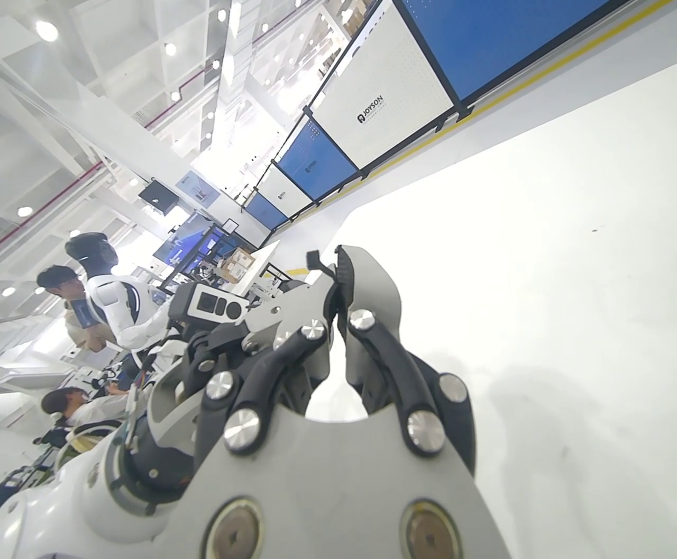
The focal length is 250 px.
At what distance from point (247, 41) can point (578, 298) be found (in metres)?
6.069

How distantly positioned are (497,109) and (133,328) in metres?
2.696

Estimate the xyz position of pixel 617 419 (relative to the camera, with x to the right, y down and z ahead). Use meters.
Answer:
(0.161, 0.089, 0.140)

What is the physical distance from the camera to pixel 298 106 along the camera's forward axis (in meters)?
4.881

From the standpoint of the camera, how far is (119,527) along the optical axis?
0.143 meters

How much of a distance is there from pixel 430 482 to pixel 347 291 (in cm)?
7.4

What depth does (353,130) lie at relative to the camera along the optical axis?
2.568m

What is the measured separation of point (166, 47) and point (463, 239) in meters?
5.827

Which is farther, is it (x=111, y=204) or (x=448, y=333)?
(x=111, y=204)

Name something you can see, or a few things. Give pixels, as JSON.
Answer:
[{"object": "thin black plastic zip tie", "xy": [317, 262]}]

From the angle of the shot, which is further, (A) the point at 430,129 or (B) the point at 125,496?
(A) the point at 430,129

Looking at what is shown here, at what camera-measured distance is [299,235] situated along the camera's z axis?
3.441 metres

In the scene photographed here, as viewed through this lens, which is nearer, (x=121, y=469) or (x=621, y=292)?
(x=121, y=469)

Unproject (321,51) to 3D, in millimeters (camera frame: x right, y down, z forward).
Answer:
(-432, -4186, 4562)

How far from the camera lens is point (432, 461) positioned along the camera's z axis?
0.180ft

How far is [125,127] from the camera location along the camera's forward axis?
11.848ft

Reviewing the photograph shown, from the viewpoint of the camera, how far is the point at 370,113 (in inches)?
92.77

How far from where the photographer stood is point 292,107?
4899 mm
